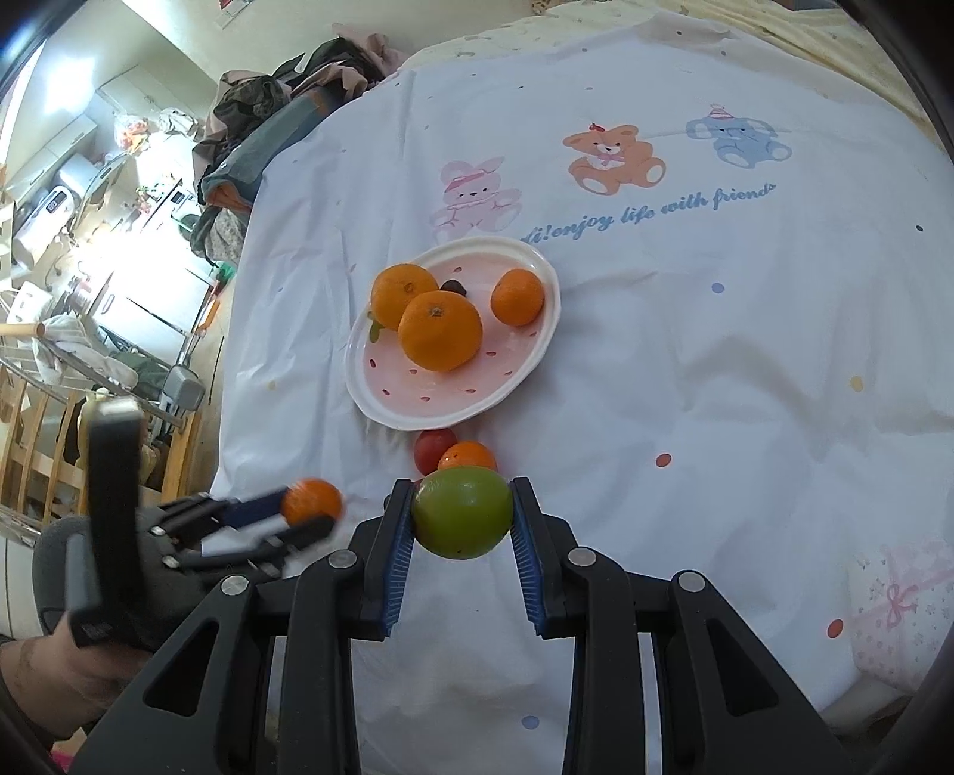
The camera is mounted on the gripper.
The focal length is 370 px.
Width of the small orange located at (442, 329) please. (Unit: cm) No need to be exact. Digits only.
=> 6
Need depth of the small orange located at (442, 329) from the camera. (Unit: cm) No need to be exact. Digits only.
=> 26
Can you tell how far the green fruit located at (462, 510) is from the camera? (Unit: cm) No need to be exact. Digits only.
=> 10
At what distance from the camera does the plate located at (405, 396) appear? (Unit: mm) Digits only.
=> 301
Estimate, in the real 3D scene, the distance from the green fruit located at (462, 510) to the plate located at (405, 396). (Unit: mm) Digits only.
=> 209
